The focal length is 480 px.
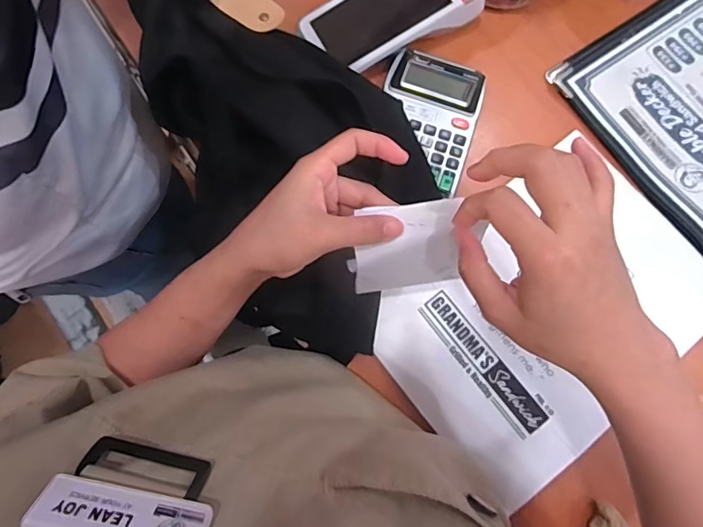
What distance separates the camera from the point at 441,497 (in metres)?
0.266

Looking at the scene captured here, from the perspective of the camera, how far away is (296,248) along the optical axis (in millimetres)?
300

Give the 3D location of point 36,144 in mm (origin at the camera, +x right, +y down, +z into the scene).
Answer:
(-219, -83, 310)

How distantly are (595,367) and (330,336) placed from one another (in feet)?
0.705

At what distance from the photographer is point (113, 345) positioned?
33.5 cm

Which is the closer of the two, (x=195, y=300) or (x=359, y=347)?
(x=195, y=300)

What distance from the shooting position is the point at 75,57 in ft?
1.135

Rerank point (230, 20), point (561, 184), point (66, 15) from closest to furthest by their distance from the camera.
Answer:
point (561, 184) → point (66, 15) → point (230, 20)

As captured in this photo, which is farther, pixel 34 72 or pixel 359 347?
pixel 359 347

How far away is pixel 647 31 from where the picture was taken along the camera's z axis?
0.503 m

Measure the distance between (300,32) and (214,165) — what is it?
0.538ft

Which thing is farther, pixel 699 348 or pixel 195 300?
pixel 699 348

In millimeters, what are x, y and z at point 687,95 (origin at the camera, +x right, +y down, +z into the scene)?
(334, -170, 496)

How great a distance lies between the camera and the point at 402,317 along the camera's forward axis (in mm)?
437

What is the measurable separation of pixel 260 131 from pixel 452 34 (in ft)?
0.780

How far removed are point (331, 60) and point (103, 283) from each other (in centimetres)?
36.5

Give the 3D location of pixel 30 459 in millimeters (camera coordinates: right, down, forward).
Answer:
(-149, 90, 217)

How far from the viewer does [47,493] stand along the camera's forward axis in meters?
0.207

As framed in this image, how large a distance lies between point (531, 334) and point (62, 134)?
1.114ft

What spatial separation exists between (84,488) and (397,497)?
153 mm

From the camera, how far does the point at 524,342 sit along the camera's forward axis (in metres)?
0.263

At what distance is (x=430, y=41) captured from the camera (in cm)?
48.4

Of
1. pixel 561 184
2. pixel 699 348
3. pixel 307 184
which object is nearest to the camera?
pixel 561 184
